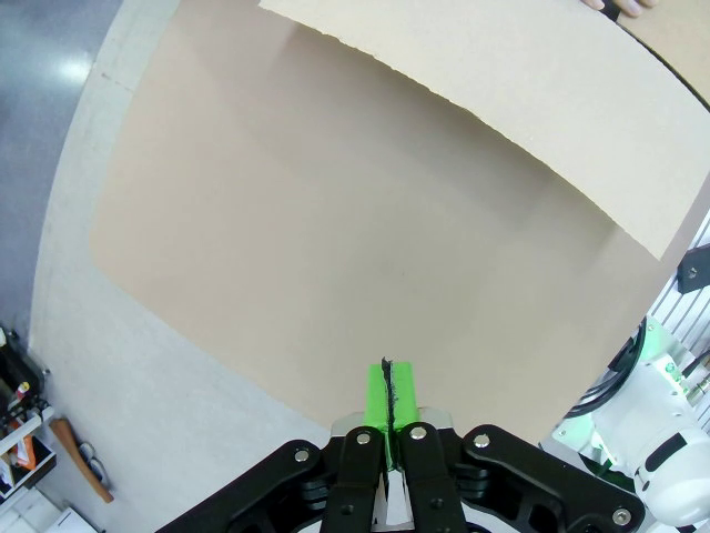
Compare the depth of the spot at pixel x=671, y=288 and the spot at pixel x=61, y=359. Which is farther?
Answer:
the spot at pixel x=61, y=359
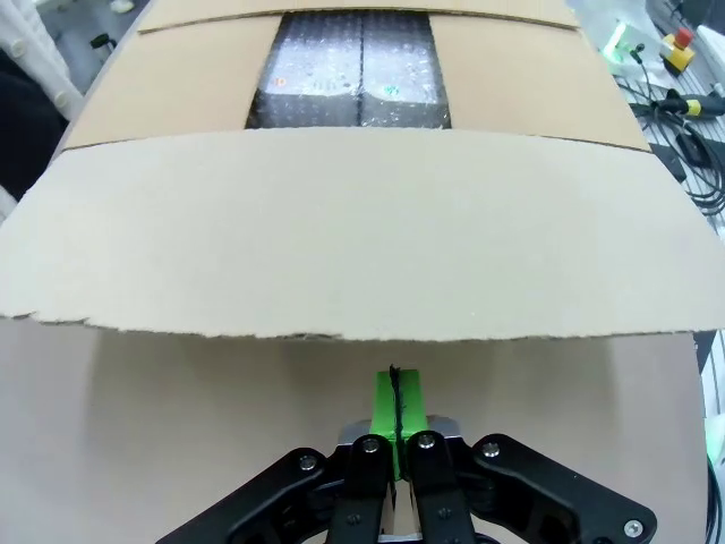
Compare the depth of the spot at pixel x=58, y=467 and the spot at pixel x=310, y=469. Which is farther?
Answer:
the spot at pixel x=58, y=467
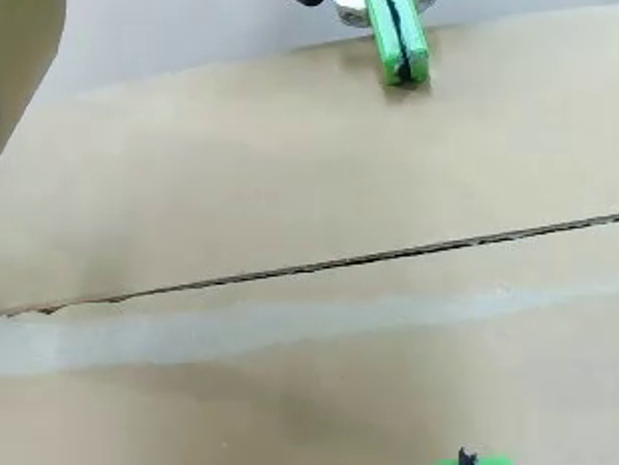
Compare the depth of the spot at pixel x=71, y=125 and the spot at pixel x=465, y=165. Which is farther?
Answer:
the spot at pixel x=71, y=125
